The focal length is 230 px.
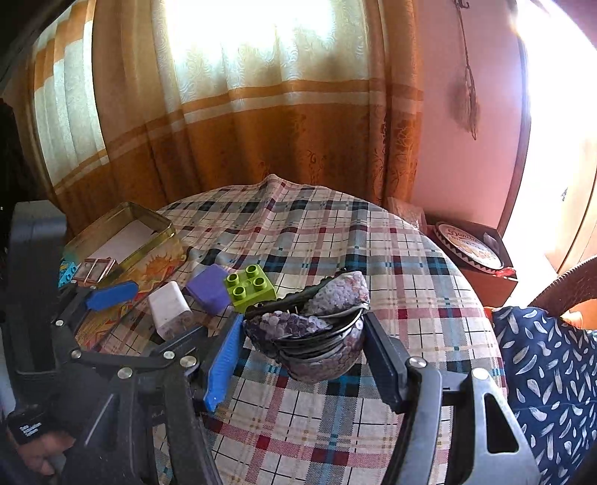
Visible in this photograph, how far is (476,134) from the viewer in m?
0.475

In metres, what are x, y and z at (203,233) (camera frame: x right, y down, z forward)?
(-0.136, -0.033, 0.297)

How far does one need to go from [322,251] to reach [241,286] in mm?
103

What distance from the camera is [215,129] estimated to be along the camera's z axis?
54.7 centimetres

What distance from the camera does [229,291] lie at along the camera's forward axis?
160mm

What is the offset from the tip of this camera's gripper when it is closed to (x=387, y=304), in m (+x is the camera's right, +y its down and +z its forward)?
(0.068, 0.002, 0.043)

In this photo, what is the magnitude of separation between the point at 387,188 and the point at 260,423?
0.561 meters

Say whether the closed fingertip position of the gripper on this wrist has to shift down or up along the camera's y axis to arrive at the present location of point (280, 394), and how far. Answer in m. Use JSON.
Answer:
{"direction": "down", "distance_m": 0.054}

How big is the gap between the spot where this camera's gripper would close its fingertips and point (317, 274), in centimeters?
8.8

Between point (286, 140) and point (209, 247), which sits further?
point (286, 140)

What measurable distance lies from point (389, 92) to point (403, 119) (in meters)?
0.074

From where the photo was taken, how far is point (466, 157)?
55.0cm

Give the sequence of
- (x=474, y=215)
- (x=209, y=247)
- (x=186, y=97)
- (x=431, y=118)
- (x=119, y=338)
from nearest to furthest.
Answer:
1. (x=119, y=338)
2. (x=209, y=247)
3. (x=186, y=97)
4. (x=431, y=118)
5. (x=474, y=215)

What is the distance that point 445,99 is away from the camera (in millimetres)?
455

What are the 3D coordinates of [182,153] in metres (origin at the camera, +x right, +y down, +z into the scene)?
(-0.359, -0.315, 0.575)

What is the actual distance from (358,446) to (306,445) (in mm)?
30

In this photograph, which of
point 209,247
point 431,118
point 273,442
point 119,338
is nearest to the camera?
point 273,442

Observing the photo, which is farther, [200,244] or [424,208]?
[424,208]

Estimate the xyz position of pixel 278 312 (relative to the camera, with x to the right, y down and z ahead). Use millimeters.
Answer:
(-11, 27, 109)

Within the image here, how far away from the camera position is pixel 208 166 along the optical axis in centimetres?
60.4

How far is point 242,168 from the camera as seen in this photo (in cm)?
60.6

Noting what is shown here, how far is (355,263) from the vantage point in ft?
0.697

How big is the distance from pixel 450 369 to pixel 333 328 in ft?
0.324

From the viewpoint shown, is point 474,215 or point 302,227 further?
point 474,215

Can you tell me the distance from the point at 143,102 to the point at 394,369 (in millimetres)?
860

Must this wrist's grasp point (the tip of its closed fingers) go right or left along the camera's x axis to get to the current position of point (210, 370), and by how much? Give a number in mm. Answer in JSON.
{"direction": "left", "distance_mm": 34}

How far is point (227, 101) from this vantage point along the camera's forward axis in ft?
1.663
